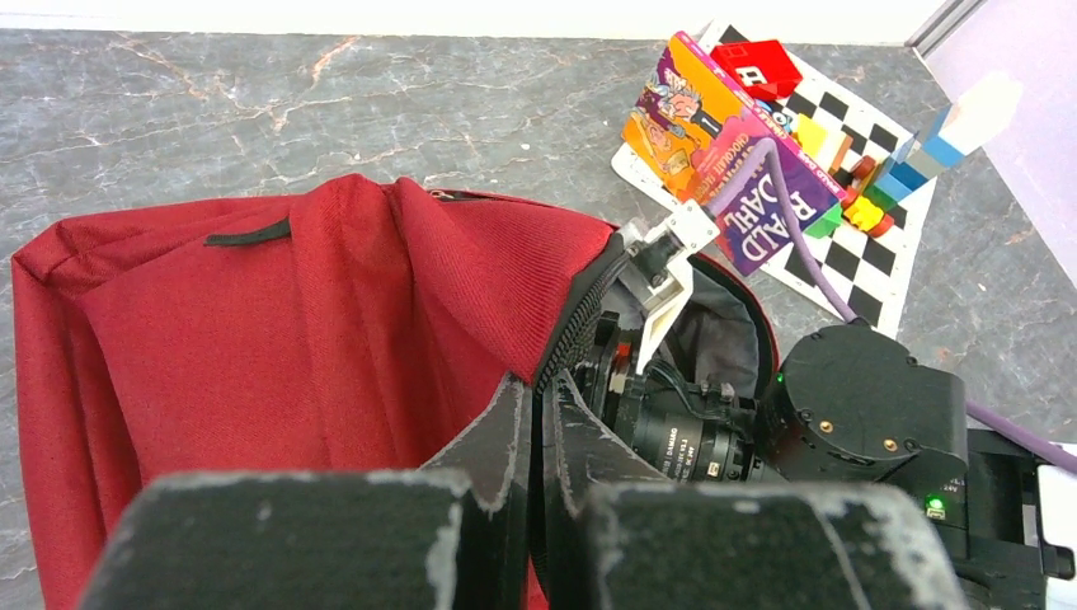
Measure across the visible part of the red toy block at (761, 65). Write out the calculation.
Real size ~ 8.9 cm
Edge pixels: (738, 43), (790, 93)
Apparent size = sqrt((790 - 738)**2 + (93 - 43)**2) = 72 px
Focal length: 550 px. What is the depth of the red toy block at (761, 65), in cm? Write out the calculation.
Depth = focal length * real size / apparent size = 550 * 8.9 / 72 = 68.0 cm
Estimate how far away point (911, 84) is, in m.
0.749
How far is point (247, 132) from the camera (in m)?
0.470
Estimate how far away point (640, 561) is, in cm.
3.1
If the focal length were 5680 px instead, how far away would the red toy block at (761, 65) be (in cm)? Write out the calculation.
Depth = focal length * real size / apparent size = 5680 * 8.9 / 72 = 702.1 cm
